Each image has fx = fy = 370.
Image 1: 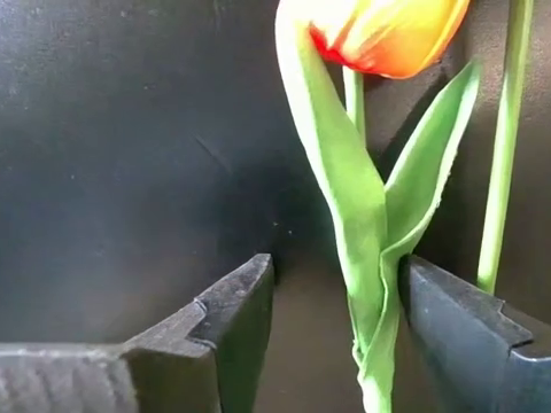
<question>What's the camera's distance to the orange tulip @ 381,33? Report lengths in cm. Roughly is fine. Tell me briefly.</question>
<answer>Depth: 7 centimeters.</answer>
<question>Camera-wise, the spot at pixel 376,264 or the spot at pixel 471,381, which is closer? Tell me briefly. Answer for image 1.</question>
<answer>The spot at pixel 471,381 is nearer the lens.</answer>
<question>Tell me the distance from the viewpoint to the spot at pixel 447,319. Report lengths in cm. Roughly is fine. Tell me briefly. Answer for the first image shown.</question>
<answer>It's roughly 8 centimeters from the lens.</answer>
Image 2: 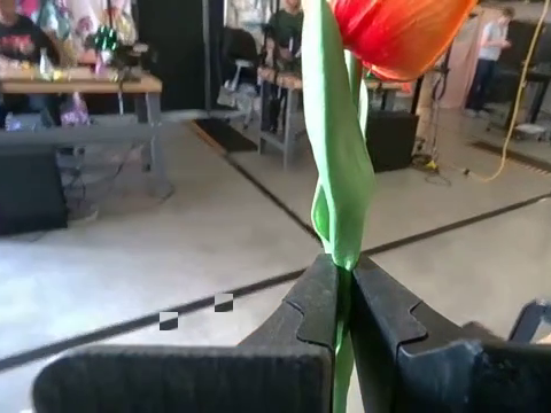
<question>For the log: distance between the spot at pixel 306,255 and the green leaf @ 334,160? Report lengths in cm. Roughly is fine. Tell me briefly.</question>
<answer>Around 225 centimeters.</answer>
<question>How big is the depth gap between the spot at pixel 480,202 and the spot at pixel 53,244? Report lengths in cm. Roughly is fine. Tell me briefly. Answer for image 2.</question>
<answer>The spot at pixel 480,202 is 84 centimeters farther back.</answer>
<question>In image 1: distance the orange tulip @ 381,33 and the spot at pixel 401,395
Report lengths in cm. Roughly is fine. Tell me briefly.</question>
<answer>Looks like 10 centimeters.</answer>
